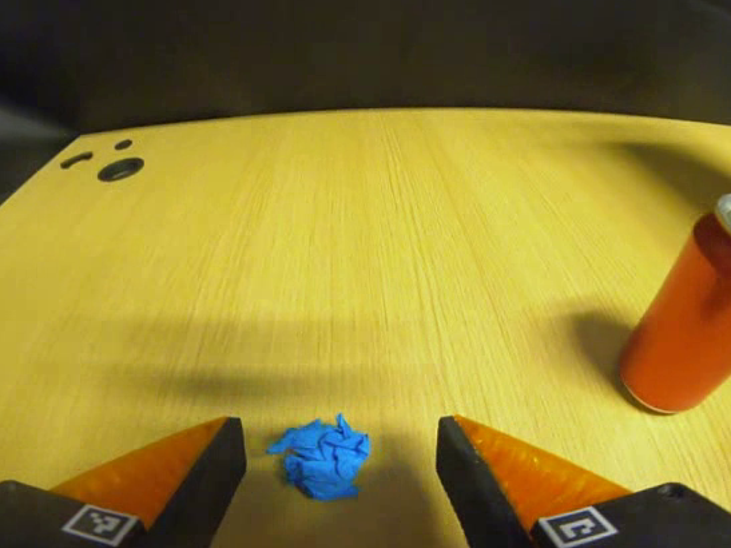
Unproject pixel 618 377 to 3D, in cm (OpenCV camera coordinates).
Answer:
(14.1, 6.8, 20.3)

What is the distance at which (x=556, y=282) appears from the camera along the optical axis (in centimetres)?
26.4

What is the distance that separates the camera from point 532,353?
220mm

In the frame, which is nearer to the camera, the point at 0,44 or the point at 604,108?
the point at 0,44

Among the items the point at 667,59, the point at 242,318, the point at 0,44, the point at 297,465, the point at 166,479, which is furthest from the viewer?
the point at 667,59

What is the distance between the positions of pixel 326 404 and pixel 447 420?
0.225 ft

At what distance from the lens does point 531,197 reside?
0.346 metres

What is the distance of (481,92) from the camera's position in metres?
0.450

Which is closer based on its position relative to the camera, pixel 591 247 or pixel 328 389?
pixel 328 389

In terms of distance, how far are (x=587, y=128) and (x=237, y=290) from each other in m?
0.481

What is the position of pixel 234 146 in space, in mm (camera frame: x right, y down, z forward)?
(-139, -154, 423)

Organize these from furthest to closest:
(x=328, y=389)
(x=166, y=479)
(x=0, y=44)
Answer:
1. (x=0, y=44)
2. (x=328, y=389)
3. (x=166, y=479)

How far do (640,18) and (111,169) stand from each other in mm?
648

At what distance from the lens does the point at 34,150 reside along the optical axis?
0.425 m

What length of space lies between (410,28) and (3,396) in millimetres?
502

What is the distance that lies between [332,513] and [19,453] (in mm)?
162

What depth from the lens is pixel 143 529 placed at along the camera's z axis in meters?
0.070

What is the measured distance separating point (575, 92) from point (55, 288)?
0.594m

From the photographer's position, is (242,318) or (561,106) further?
(561,106)

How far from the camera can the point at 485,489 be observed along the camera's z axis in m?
0.101

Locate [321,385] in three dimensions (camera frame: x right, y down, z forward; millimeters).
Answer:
(-21, 63, 205)

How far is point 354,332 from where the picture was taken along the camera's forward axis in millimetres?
233

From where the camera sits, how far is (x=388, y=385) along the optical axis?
20.6cm
